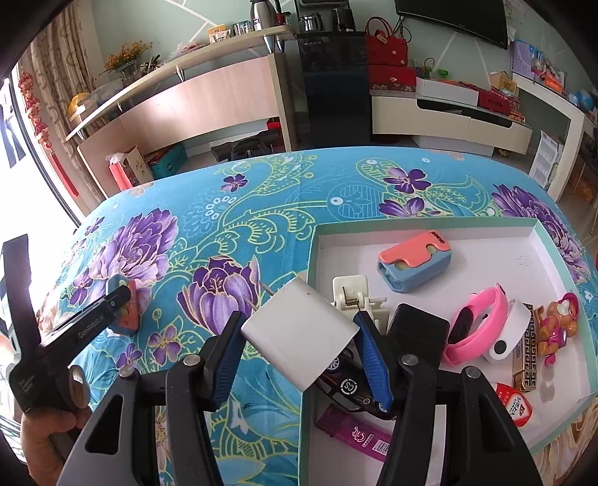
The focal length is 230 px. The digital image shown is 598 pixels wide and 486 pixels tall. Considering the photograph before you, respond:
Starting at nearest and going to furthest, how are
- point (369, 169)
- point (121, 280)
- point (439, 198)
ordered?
point (121, 280) < point (439, 198) < point (369, 169)

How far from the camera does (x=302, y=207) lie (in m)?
0.265

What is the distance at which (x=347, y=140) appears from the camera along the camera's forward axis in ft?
3.621

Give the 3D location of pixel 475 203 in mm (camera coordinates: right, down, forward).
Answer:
(233, -70, 229)

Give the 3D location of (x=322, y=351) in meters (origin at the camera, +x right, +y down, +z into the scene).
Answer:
(0.011, 0.042, 0.095)

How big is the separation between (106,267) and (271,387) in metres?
0.311

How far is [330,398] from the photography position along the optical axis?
0.136 meters

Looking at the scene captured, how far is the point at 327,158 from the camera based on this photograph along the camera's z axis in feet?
1.061

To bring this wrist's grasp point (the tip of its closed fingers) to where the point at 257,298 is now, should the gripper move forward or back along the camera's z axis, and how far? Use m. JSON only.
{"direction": "forward", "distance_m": 0.074}

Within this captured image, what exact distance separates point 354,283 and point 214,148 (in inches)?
52.68

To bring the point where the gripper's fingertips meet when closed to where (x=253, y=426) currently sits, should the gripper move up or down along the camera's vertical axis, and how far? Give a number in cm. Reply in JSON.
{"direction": "down", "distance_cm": 8.6}

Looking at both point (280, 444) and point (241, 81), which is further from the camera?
point (241, 81)

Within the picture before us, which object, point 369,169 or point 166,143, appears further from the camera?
point 166,143

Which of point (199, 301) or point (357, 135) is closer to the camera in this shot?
point (199, 301)

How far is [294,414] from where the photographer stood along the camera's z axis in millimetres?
135

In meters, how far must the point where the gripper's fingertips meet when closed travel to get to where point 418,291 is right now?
0.113

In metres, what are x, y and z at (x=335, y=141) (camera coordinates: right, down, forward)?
(0.200, -0.621, 1.113)

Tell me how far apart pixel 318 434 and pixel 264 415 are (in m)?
0.041

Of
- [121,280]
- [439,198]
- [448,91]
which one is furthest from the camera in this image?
[448,91]

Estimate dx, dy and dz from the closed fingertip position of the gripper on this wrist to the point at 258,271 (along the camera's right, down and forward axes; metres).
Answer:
(-0.040, -0.023, 0.093)

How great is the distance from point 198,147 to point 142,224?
1.482m

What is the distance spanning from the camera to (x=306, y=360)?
9.2cm

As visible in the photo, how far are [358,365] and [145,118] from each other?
1.753 m

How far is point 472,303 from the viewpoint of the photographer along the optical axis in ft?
0.460

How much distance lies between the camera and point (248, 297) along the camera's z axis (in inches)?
8.07

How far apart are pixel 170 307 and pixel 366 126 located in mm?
1214

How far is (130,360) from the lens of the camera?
0.554 feet
